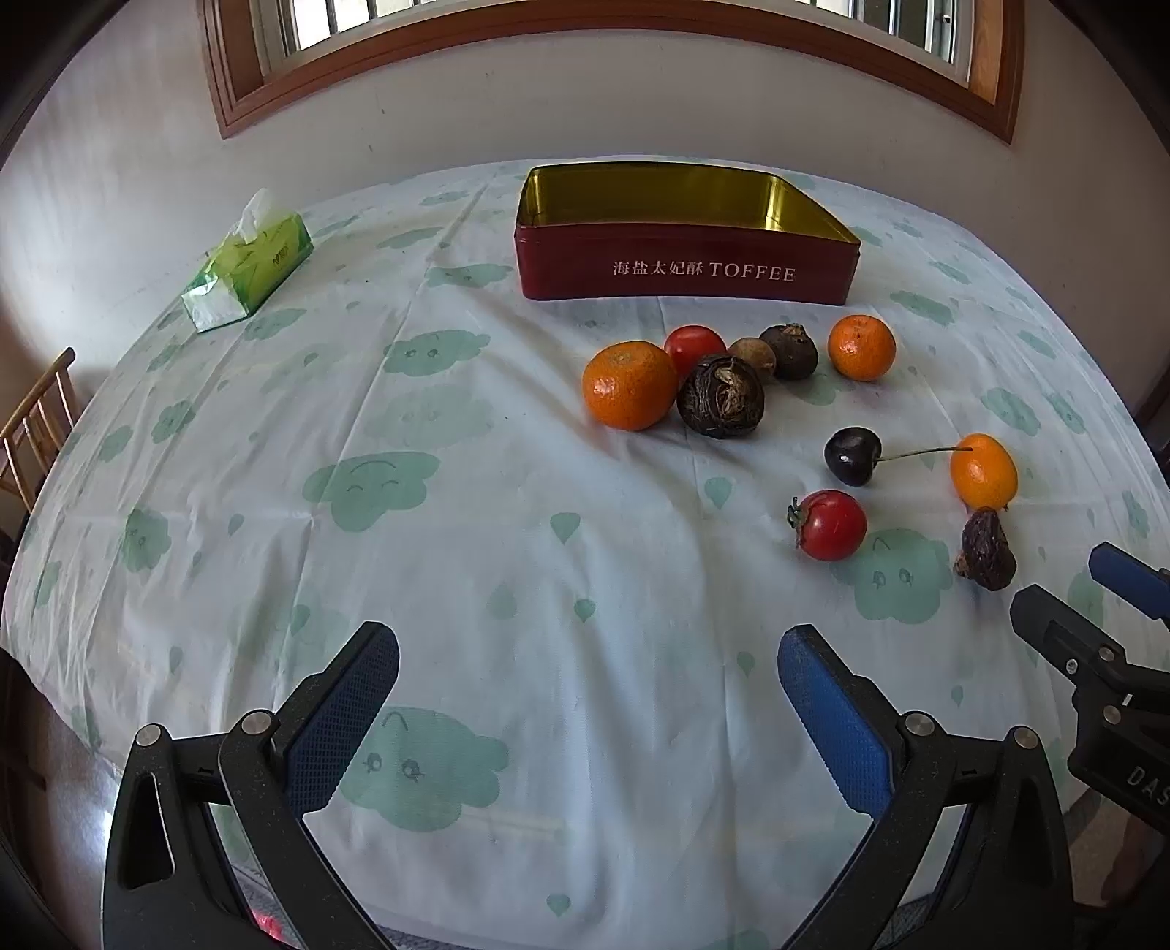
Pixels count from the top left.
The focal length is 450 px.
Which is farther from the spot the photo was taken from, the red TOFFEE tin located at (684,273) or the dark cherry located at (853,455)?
The red TOFFEE tin.
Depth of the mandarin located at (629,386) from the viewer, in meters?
0.179 m.
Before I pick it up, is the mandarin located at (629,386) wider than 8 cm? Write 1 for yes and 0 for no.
0
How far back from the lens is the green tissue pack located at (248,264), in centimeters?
29.2 cm.
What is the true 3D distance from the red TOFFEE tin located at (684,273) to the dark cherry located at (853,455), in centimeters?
15.9 cm.
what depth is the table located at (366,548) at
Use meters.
0.171 m.
